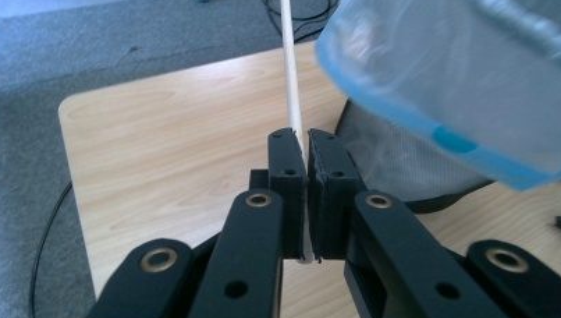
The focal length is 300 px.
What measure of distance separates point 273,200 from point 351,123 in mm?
315

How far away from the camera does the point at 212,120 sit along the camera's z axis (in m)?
0.422

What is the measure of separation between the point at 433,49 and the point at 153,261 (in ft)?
0.674

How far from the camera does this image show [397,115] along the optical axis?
22.8 cm

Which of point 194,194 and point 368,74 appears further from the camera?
point 194,194

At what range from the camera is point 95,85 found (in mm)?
1163

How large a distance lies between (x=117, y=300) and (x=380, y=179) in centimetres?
34.2

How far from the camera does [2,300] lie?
816 mm

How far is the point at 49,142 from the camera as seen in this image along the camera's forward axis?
3.382ft

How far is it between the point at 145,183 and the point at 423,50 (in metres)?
0.323

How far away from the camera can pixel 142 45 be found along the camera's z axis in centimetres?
129.4

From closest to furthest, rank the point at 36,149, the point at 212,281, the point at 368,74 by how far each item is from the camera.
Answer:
1. the point at 212,281
2. the point at 368,74
3. the point at 36,149

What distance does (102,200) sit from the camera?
1.142 ft

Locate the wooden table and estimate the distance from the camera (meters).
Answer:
(167, 140), 0.397 meters

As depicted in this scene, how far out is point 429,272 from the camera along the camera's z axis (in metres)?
0.053

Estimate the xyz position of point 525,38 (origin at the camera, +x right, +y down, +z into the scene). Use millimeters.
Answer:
(132, -65, 161)

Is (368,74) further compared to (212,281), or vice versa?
(368,74)

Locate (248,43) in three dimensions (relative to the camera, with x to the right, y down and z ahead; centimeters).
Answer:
(-14.8, -53.0, 139.4)

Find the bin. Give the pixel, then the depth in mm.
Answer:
(447, 84), 201 mm
